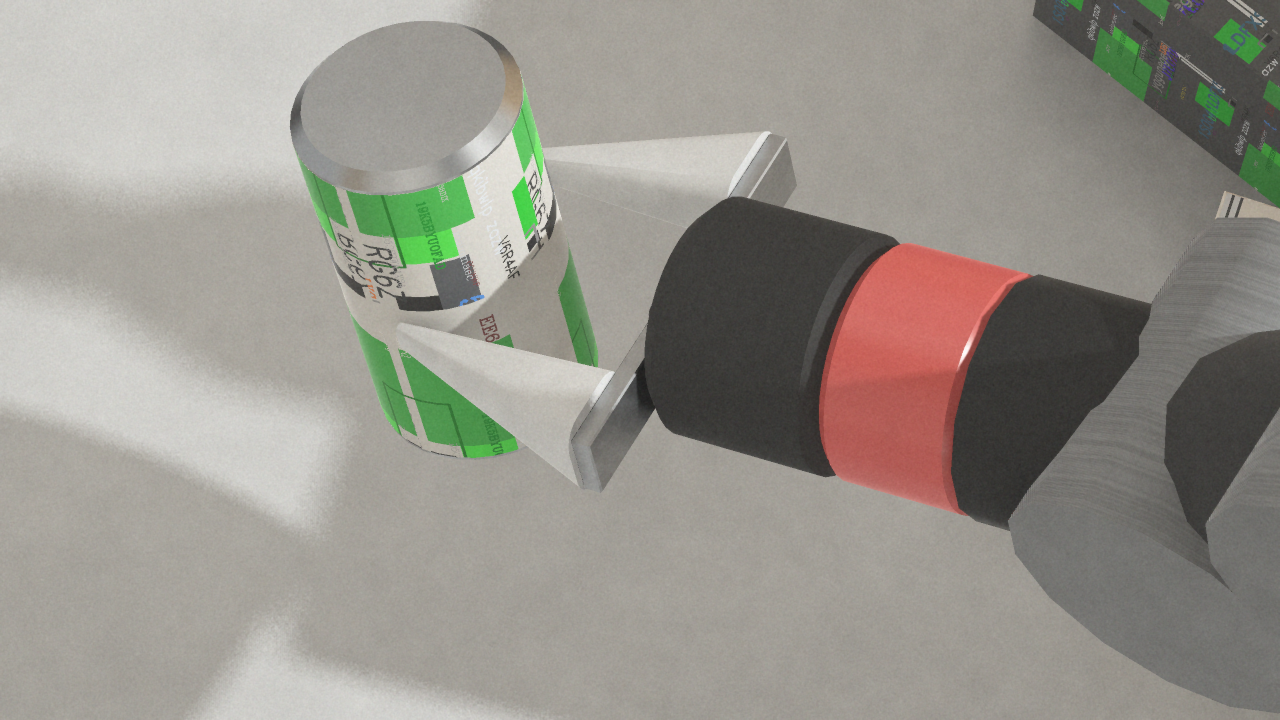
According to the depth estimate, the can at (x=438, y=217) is 126 centimeters from the camera.
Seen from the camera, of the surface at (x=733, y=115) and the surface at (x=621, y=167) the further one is the surface at (x=733, y=115).
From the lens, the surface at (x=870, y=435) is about 123 centimeters away.
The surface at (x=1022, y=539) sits 121 centimeters from the camera.
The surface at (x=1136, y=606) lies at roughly 120 centimeters from the camera.
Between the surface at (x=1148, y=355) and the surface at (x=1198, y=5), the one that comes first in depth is the surface at (x=1148, y=355).
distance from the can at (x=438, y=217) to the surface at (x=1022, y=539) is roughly 19 centimeters
